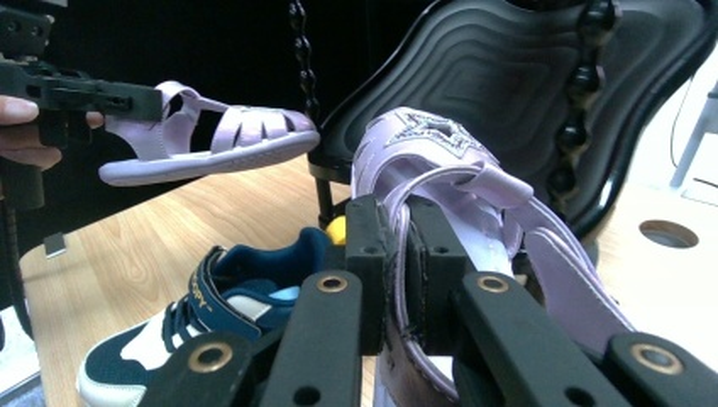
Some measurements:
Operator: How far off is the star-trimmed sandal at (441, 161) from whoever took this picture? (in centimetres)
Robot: 12.1
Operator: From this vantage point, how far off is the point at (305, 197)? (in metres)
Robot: 0.508
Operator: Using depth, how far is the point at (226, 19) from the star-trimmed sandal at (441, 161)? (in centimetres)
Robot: 122.4
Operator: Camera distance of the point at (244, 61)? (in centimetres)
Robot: 120.9
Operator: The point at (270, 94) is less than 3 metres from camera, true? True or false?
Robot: True.
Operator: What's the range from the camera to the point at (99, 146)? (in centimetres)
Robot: 103.3
